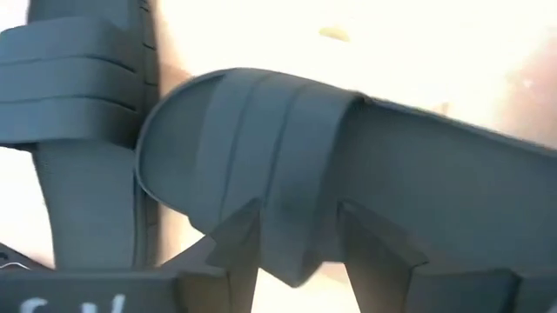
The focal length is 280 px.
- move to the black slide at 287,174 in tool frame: 6 mm to the left, 8 mm up, 12 mm forward
